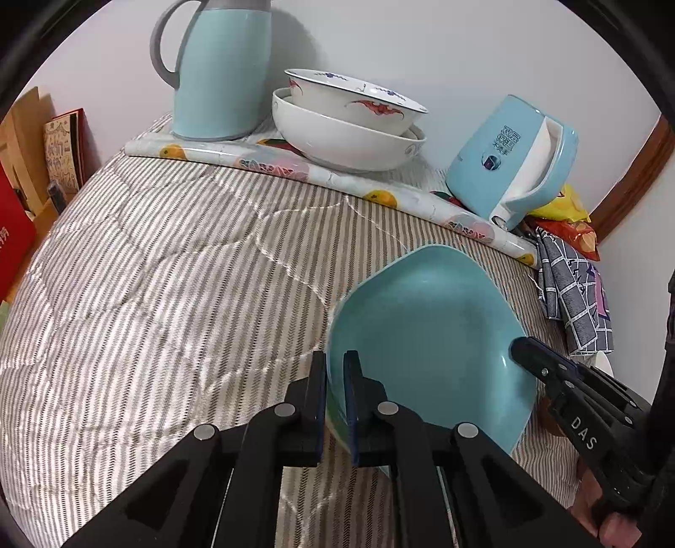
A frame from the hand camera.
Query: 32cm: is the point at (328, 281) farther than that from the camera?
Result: No
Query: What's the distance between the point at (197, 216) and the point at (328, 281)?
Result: Best guess: 13.4cm.
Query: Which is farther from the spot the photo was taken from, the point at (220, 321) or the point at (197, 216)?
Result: It's the point at (197, 216).
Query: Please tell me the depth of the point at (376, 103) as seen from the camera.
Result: It's 19.4cm away.
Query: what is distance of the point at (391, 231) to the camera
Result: Around 26.2cm.
